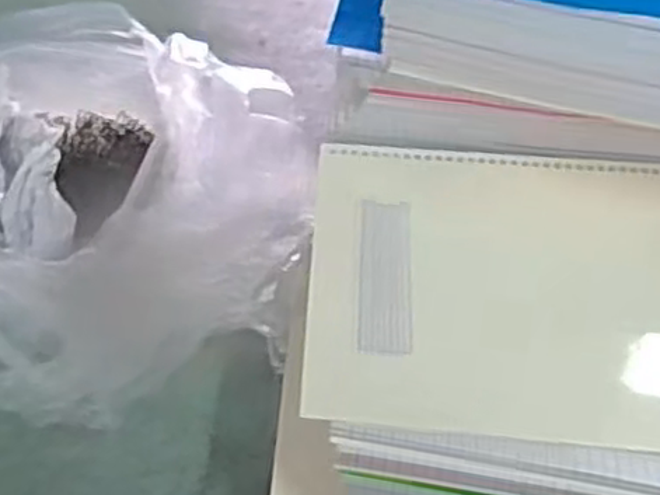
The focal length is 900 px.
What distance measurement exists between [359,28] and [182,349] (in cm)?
22.8

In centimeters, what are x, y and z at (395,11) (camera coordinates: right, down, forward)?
(3.6, -13.2, 51.2)

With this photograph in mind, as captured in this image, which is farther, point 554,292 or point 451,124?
point 554,292

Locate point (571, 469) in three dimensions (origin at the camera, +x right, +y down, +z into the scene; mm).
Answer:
(108, 100, 418)

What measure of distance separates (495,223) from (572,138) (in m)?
0.11

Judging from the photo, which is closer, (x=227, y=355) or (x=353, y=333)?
(x=353, y=333)

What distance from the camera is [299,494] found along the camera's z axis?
457 millimetres

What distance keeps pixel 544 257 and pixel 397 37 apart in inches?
8.12

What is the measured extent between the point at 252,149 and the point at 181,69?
80 mm

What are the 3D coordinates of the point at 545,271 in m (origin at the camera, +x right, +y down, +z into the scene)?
(0.148, 0.017, 0.639)

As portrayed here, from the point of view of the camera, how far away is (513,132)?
0.55 meters

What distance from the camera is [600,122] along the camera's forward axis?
54.3cm

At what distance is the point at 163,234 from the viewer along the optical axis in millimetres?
568

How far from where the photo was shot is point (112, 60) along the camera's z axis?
0.71 metres

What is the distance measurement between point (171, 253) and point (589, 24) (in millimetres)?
278

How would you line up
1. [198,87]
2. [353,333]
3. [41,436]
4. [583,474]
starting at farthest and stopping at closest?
[198,87]
[41,436]
[353,333]
[583,474]

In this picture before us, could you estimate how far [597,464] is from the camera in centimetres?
41.8

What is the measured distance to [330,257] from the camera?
0.49 metres

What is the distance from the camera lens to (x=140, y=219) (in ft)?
1.89

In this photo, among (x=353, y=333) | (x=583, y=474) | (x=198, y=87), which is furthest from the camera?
(x=198, y=87)

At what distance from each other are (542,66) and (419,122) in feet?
0.25

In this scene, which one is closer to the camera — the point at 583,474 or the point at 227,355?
the point at 583,474

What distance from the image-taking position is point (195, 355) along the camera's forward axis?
1.854 ft
